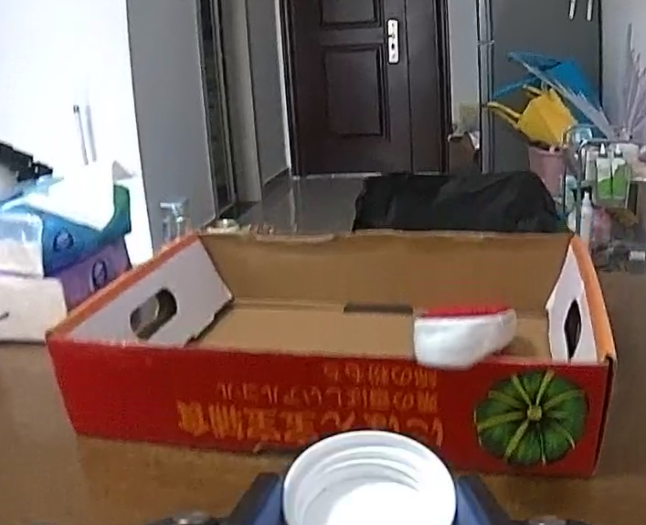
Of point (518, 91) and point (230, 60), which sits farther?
point (230, 60)

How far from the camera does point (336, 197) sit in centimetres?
431.7

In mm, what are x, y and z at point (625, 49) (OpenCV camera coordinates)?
(1132, -837, 2331)

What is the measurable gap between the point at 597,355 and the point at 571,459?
0.189 feet

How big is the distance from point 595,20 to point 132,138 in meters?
2.105

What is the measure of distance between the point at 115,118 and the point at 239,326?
2.524 metres

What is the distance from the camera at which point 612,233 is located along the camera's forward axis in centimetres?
195.4

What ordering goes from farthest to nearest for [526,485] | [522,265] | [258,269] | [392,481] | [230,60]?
[230,60], [258,269], [522,265], [526,485], [392,481]

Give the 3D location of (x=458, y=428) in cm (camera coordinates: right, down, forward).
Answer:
(7.0, 8.6, 34.2)

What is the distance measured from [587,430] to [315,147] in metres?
4.761

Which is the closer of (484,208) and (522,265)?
(522,265)

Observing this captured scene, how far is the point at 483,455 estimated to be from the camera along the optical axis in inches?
13.59

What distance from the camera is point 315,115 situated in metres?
4.896

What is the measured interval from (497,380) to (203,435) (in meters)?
0.176

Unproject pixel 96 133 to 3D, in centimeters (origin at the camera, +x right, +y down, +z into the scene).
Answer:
(-100.6, -58.1, 287.9)

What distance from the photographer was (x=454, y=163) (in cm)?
451.2

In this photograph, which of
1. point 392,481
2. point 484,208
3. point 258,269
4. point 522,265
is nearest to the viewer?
point 392,481

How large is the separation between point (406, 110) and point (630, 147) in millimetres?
2999

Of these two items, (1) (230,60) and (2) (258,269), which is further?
(1) (230,60)

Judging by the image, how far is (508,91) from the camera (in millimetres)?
2768

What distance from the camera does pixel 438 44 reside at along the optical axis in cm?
458.6

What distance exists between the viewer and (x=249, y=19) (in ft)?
13.707

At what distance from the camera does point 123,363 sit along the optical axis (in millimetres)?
384
